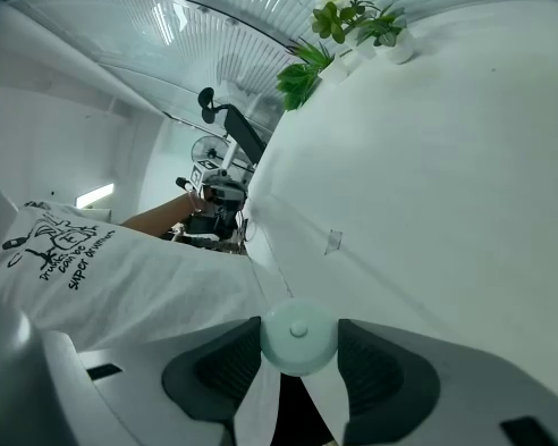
(1) The spot at (x=186, y=135) and the tape at (x=334, y=242): which of them is farther from the lens?
Solution: spot at (x=186, y=135)
(2) Distance of the spot at (x=278, y=159) from camera < 100 centimeters? Write 1 for yes and 0 for no.
Solution: 1
(3) depth from camera for the spot at (x=250, y=194)
Answer in cm.
Solution: 62.9
(4) How much extra distance from the camera does the spot at (x=341, y=186) have compared with the spot at (x=222, y=335) (cm)?
Solution: 14.3
(5) Relative to the camera, is the spot at (x=192, y=211) nearer than the spot at (x=368, y=195)? Write 1 for yes and 0 for no.
Solution: 0
(6) Estimate the distance that separates the spot at (x=250, y=194) and the tape at (x=334, y=242). Answer in cm.
Solution: 48.5
(7) What is the true 3D distance from the spot at (x=278, y=159) to the spot at (x=192, y=211) (cm)?
Solution: 30.5
